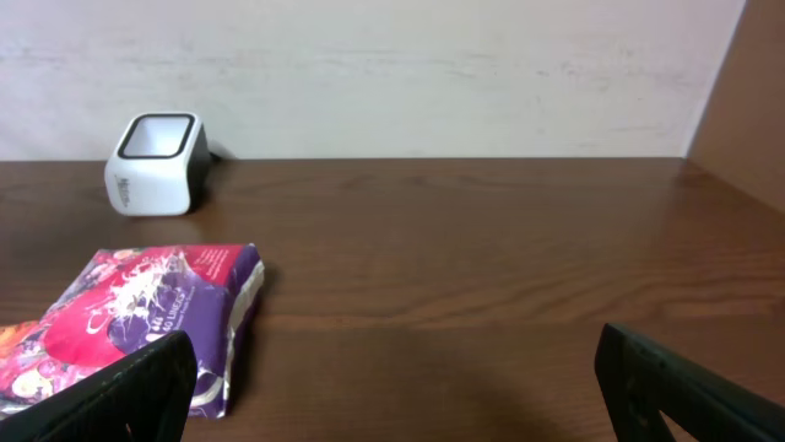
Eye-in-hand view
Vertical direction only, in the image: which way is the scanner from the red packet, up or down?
up
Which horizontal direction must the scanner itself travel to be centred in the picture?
right
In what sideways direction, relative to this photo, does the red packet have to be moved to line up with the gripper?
right
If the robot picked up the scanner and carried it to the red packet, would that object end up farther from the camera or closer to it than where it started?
closer
